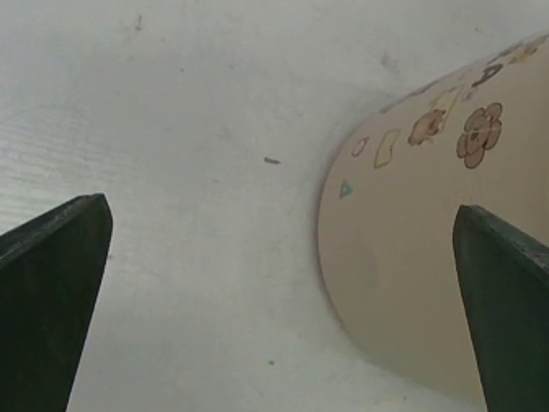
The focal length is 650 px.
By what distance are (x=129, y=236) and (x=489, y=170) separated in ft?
0.72

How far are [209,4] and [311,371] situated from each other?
10.08 inches

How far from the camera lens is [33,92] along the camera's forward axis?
378 millimetres

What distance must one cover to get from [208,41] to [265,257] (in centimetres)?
14.9

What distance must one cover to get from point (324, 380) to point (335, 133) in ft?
0.56

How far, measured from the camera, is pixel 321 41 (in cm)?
46.3

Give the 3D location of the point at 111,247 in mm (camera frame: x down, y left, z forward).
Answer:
(24, 96, 390)

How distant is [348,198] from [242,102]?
10.2 cm

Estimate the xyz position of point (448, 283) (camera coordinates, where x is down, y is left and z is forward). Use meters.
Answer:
(0.036, -0.083, 0.306)

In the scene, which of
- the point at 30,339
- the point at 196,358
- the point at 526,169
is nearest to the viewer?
the point at 30,339

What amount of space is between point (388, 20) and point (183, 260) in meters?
0.24

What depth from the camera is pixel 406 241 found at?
334 millimetres

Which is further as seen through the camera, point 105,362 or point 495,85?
point 105,362

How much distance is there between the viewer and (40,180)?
376mm

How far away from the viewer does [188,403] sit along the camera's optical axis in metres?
0.40

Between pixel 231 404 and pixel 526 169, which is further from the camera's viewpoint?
pixel 231 404

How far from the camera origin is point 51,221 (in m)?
0.13

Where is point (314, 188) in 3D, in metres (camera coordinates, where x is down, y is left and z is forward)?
(-0.013, -0.028, 0.451)

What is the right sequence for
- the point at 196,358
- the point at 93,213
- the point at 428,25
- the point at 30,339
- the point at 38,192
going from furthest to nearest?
the point at 428,25
the point at 196,358
the point at 38,192
the point at 93,213
the point at 30,339

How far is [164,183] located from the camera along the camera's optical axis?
407 mm

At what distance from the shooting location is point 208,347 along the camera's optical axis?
410 millimetres

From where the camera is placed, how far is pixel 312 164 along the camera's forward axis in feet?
1.48
